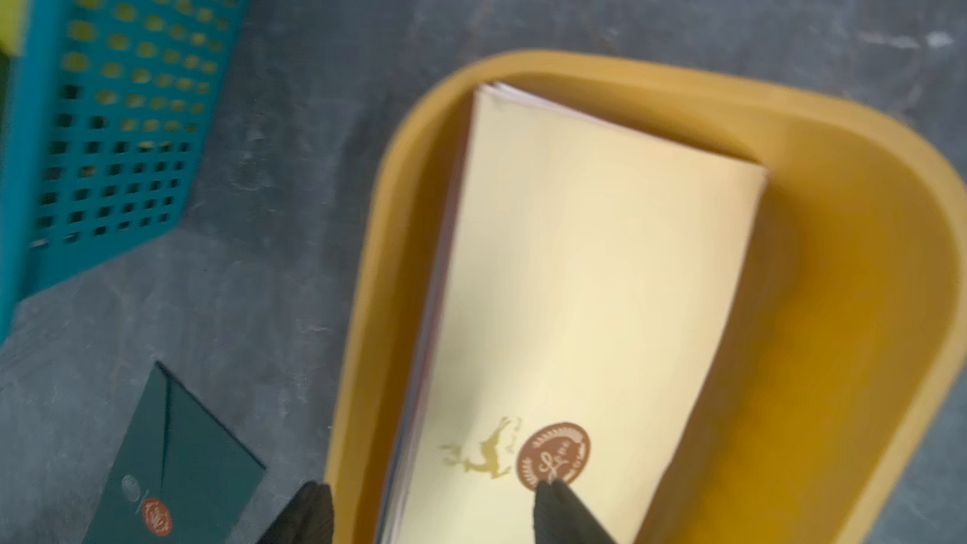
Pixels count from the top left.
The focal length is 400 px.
### If I exchange the positions of the round brown seal at (555, 452) and the red round seal at (157, 515), which way does the round brown seal at (555, 452) travel in this photo, left or right?
left

### A speaker who always confuses left and right asks for 'the left one' of the round brown seal at (555, 452) and the envelope in this picture. Which do they actually want, the envelope or the round brown seal at (555, 452)?
the round brown seal

### Pulling the envelope to centre it in the picture: is the trailing edge its right or left side?
left

### Would it be incorrect to say the envelope sits farther from the lens than the round brown seal at (555, 452)?
no

### If a tool sits on the right side of the red round seal at (157, 515) in the camera's view and pushes it sideways, will the red round seal at (157, 515) move away from the gripper?
yes

